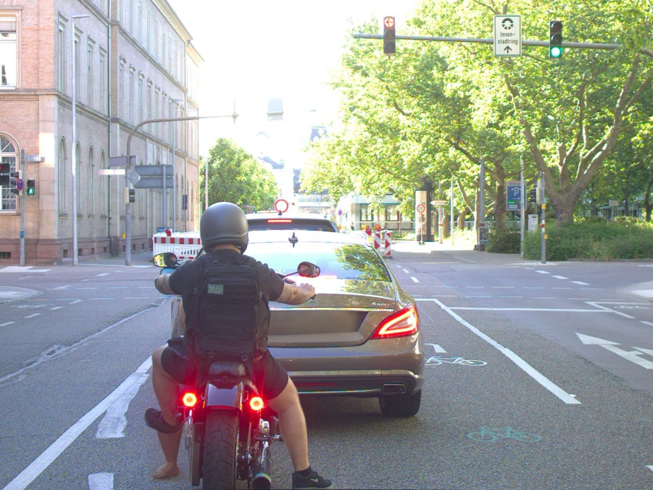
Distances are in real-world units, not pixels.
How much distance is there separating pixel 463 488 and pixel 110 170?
50.4 meters

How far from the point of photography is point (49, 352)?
1683 cm

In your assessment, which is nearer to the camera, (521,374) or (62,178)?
(521,374)

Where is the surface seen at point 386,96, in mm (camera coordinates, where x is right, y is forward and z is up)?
(3223, 75376, 7926)

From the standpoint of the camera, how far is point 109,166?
5731 cm

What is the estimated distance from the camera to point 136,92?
63.4 meters

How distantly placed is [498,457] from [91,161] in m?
46.1

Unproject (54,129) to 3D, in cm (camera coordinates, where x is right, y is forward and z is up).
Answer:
(-940, 4828, 395)

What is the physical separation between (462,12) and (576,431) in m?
43.6

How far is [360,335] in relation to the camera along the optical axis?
9.78m

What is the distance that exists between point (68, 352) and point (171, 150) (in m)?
59.1

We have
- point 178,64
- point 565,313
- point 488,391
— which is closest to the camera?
point 488,391

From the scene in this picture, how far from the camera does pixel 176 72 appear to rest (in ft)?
258

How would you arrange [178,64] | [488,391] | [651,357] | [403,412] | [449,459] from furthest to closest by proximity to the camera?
[178,64], [651,357], [488,391], [403,412], [449,459]

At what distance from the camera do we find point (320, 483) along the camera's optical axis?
758 cm

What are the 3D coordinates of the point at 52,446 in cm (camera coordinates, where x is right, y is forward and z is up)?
(-189, 967, -138)

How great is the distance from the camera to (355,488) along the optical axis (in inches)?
317

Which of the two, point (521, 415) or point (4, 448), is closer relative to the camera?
point (4, 448)

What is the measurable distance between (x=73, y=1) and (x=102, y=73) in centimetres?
715

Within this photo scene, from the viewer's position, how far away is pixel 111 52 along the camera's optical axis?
57944 millimetres

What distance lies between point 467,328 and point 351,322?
34.2 feet

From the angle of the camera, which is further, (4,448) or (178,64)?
(178,64)

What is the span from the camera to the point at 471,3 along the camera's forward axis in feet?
190
